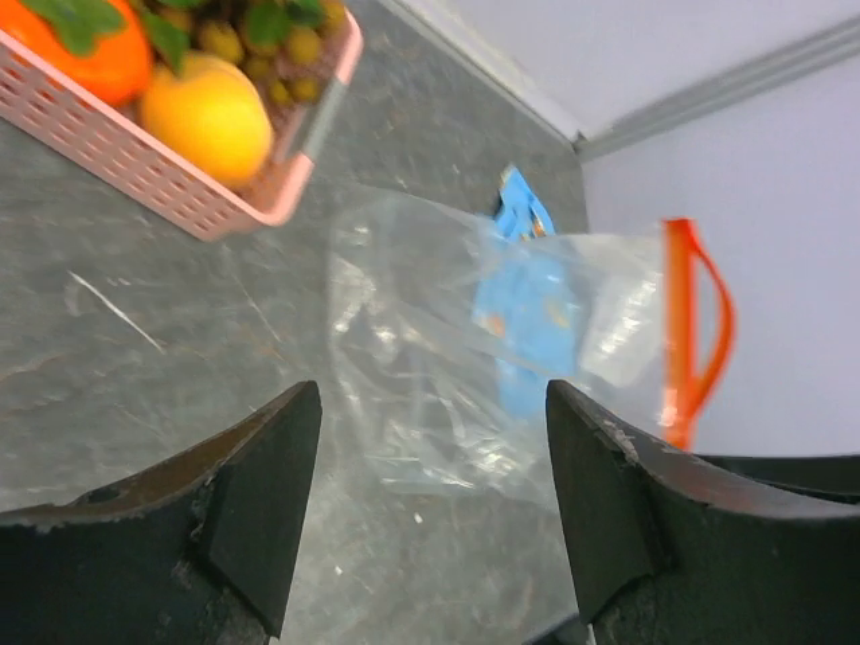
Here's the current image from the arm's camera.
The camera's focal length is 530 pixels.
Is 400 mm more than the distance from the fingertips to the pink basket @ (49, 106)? Yes.
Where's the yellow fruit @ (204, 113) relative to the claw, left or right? left
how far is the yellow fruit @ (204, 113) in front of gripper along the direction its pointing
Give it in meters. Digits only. 0.217
